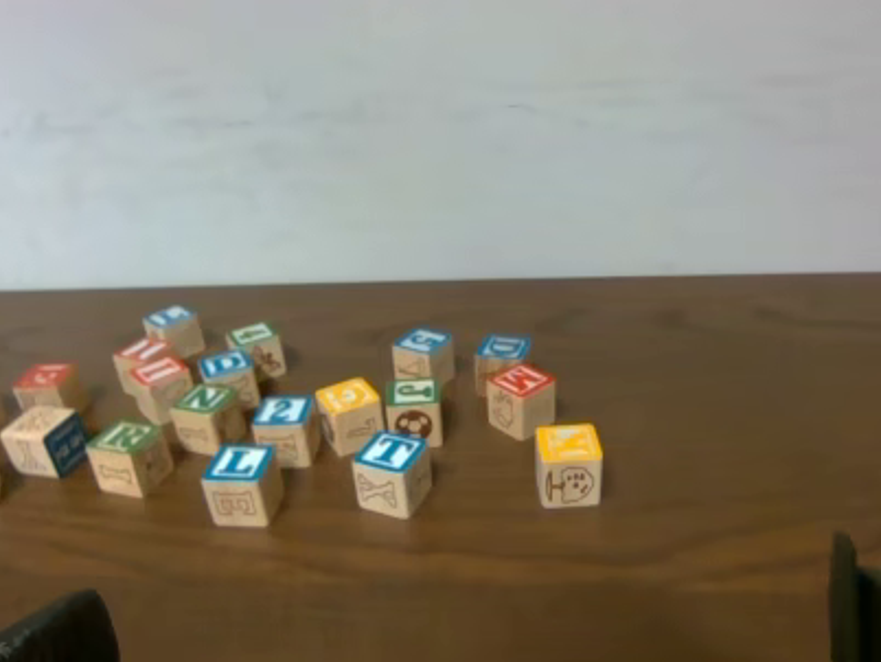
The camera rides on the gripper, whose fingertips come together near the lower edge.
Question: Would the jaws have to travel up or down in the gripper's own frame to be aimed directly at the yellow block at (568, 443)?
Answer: Down.

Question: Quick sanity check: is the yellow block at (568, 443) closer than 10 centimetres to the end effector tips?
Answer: Nope.

